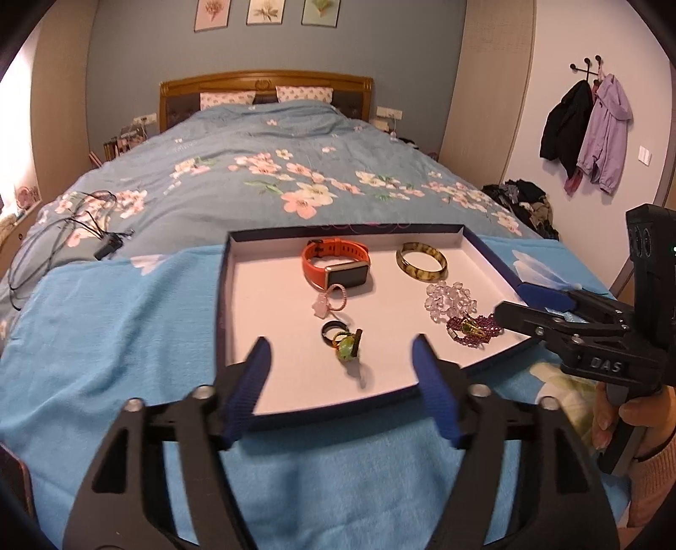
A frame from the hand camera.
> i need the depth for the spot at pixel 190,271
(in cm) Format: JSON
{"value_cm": 23}
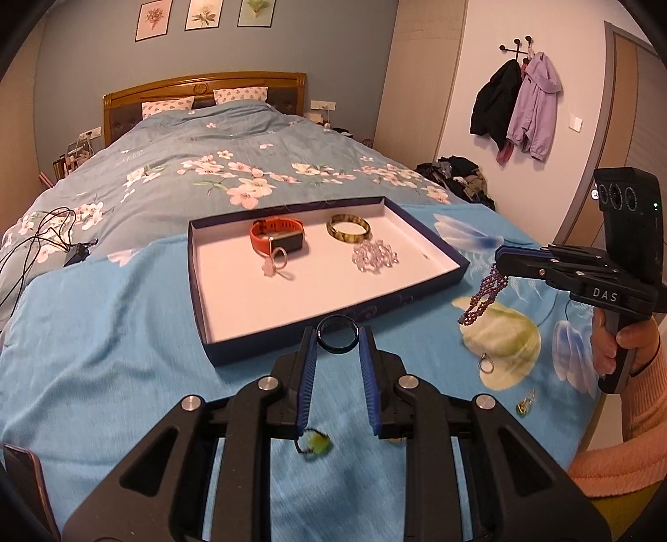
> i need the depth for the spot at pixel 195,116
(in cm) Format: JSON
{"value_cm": 137}
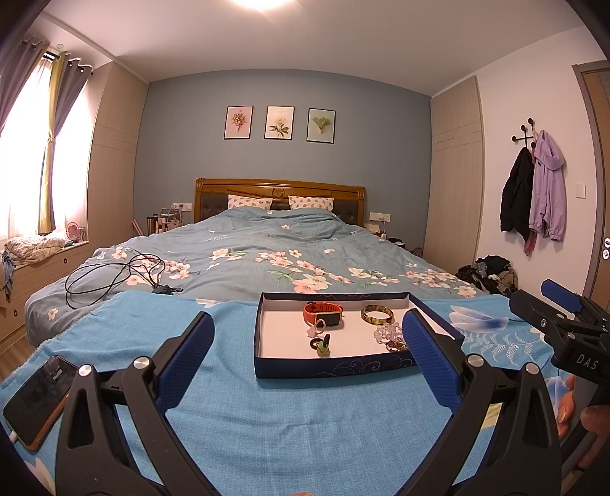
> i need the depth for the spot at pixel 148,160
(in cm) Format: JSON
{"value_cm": 220}
